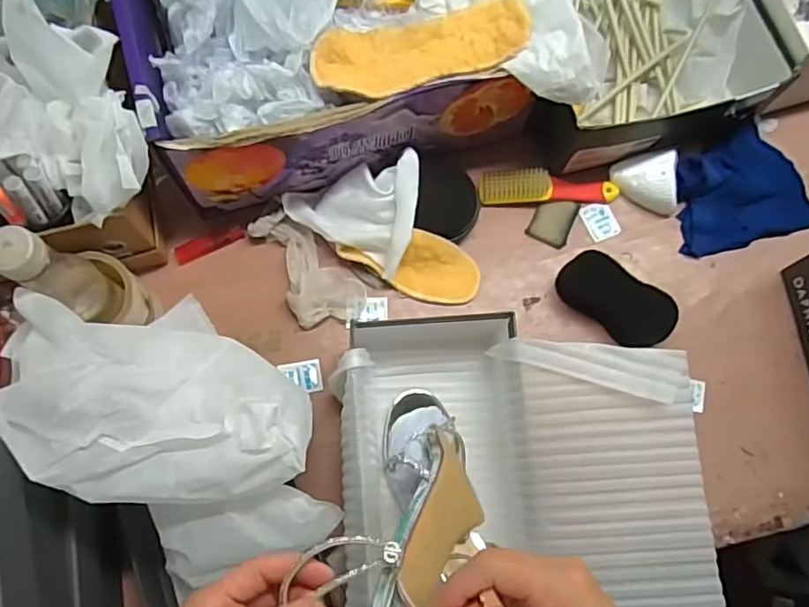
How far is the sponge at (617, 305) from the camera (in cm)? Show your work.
Edge pixels: (562, 267), (669, 336)
True size across the view ≈ 13.9 cm
Apparent size = √((669 - 562)² + (336 - 267)²) = 127 px
Focal length ≈ 580 px
Depth = focal length × true size / apparent size = 580 × 13.9 / 127 = 63.5 cm
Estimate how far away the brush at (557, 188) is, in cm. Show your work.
Edge pixels: (477, 190), (617, 186)
True size across the view ≈ 15.9 cm
Apparent size = √((617 - 477)² + (190 - 186)²) = 140 px
Depth = focal length × true size / apparent size = 580 × 15.9 / 140 = 65.9 cm
